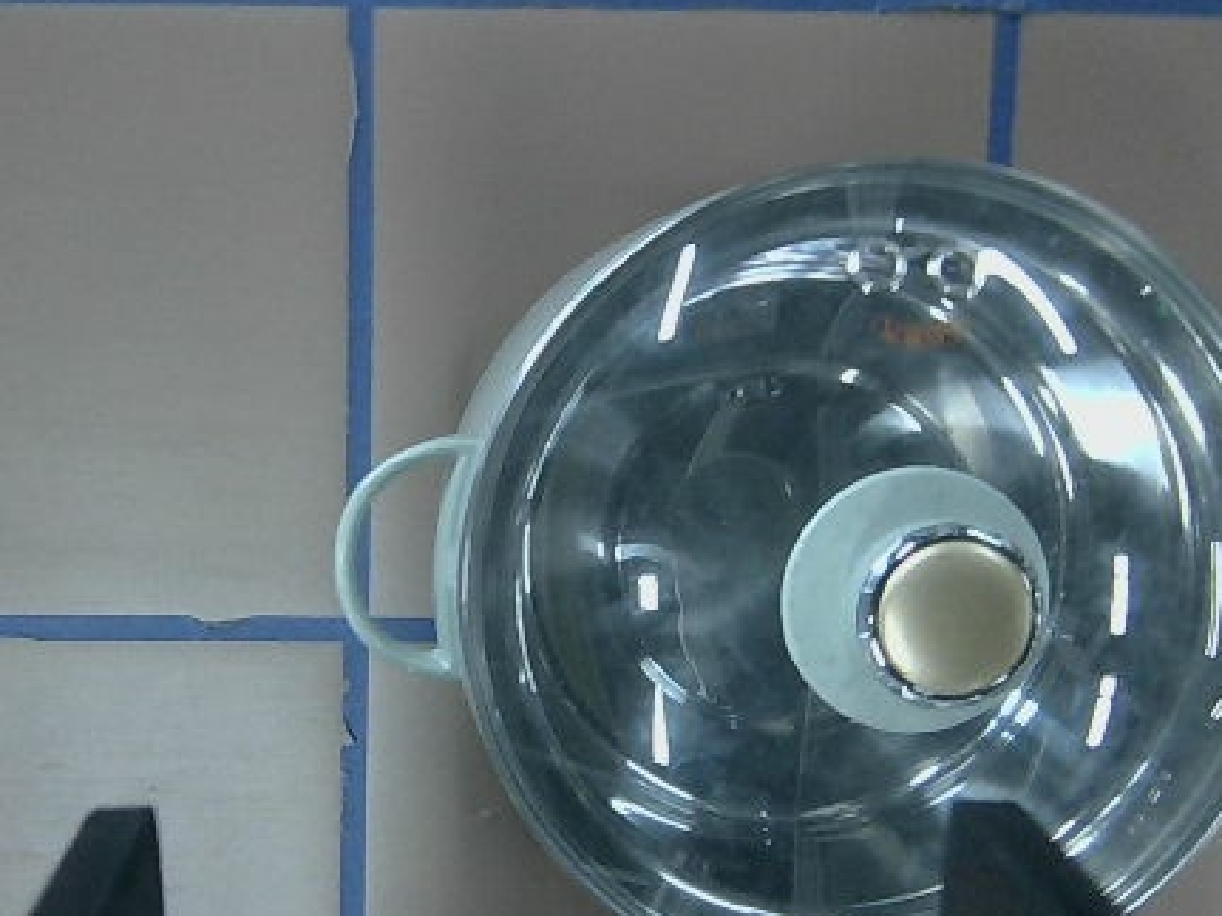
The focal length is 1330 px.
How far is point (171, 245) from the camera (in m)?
0.489
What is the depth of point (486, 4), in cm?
48.2
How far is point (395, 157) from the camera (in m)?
0.487
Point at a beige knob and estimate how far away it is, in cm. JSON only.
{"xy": [956, 608], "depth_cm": 31.2}
